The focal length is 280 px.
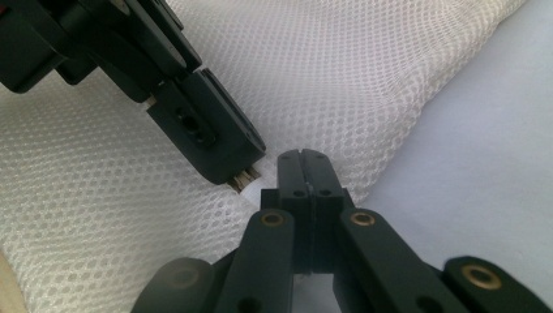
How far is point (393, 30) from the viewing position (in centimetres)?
17.1

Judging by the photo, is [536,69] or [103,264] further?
[536,69]

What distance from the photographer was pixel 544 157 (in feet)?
0.420

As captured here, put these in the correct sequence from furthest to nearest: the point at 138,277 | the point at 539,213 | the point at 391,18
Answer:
the point at 391,18, the point at 539,213, the point at 138,277

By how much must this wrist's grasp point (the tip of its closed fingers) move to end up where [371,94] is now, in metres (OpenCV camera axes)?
(0.036, -0.036, 0.021)

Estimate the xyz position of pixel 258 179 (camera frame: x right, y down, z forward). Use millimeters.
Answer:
(-6, 8, 104)

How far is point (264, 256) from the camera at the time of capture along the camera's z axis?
5.8 centimetres

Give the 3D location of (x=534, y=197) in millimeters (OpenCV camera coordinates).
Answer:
(108, 17, 118)

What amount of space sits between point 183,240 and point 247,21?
14.1cm

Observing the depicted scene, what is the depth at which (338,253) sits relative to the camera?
0.244 feet

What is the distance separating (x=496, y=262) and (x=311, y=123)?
0.088 m

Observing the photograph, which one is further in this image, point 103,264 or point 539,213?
point 539,213

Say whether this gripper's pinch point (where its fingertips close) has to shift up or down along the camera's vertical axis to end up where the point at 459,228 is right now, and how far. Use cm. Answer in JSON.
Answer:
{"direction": "down", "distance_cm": 2.3}

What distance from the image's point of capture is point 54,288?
0.085 metres

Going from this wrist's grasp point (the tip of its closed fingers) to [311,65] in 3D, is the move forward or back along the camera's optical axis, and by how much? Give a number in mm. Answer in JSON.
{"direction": "forward", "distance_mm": 47}

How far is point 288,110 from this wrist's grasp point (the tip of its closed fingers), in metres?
0.030

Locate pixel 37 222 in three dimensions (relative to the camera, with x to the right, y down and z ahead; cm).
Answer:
(-8.1, 2.2, 9.5)

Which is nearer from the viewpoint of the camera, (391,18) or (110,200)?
(110,200)

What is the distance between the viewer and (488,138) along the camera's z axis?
134 mm

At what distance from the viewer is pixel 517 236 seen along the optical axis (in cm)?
11.1

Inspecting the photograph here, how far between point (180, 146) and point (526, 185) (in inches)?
5.62

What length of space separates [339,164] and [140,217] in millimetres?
72

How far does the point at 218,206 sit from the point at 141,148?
0.041 m

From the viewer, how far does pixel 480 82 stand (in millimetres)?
153

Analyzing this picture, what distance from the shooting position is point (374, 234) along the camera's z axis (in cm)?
6.4

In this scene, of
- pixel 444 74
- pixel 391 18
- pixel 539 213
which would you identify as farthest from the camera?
pixel 391 18

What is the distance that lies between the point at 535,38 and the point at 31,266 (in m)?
0.266
